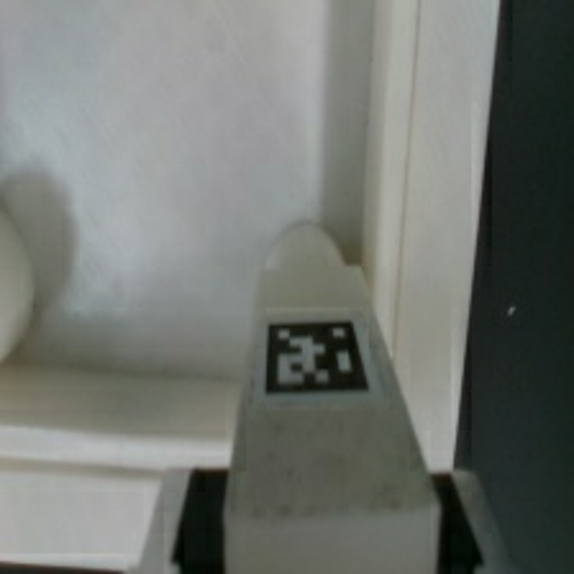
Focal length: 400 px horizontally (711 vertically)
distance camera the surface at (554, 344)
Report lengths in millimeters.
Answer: 151 mm.
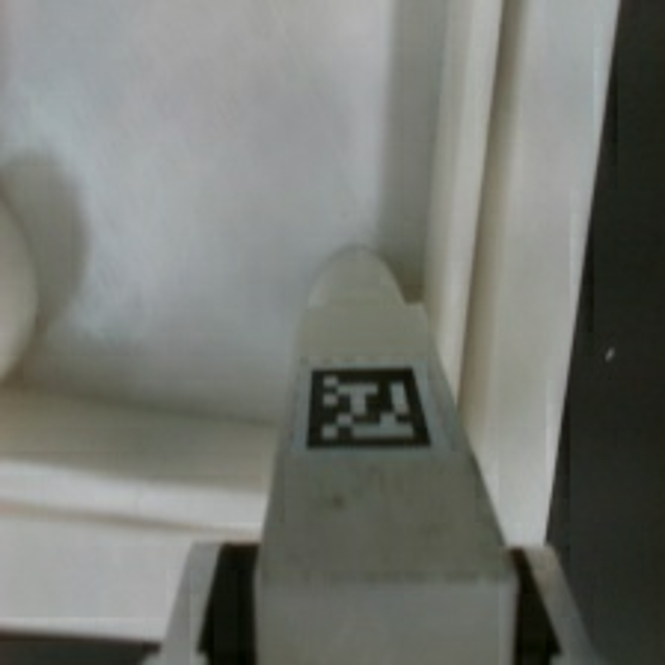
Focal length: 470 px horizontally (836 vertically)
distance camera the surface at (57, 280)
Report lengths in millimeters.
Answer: 142 mm.
